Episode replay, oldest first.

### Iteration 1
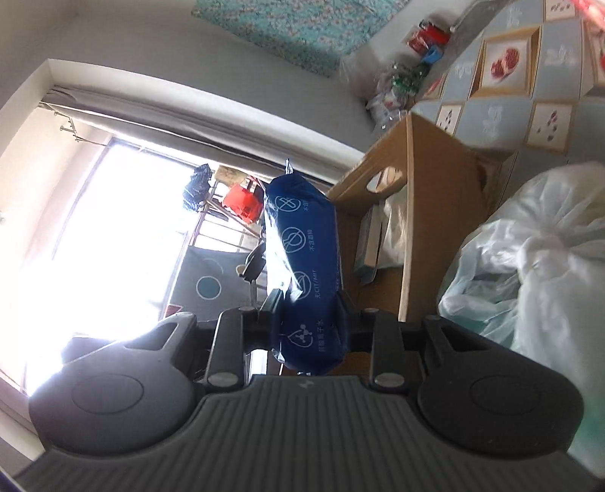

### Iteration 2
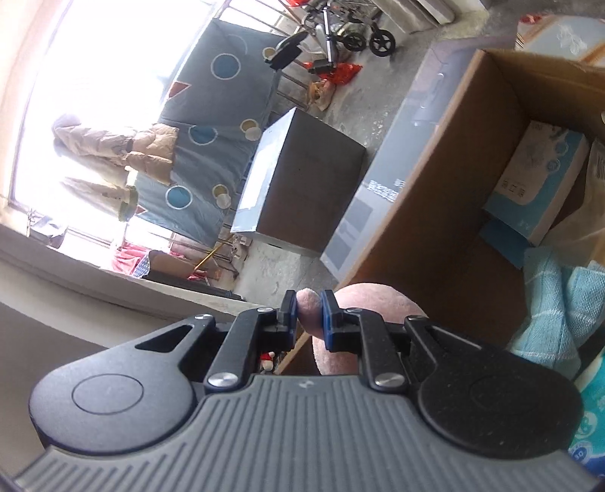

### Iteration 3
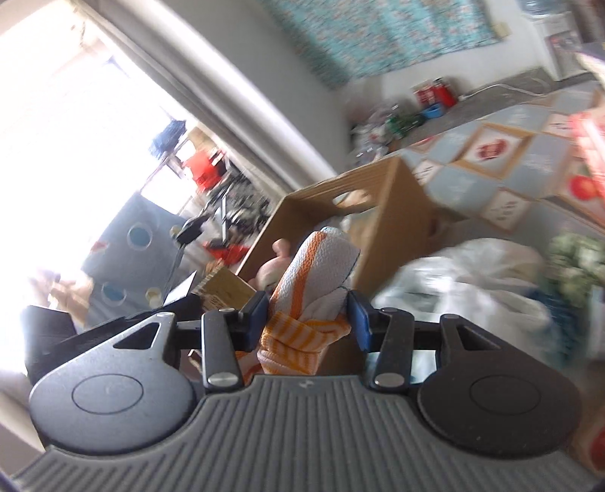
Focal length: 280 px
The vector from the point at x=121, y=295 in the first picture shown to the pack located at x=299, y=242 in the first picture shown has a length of 3.0 m.
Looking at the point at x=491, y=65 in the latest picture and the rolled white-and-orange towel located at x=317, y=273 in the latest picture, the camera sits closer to the rolled white-and-orange towel located at x=317, y=273 in the latest picture.
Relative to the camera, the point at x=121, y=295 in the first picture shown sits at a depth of 2.4 m.
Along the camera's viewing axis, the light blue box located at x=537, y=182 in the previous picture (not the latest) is 0.2 m out.
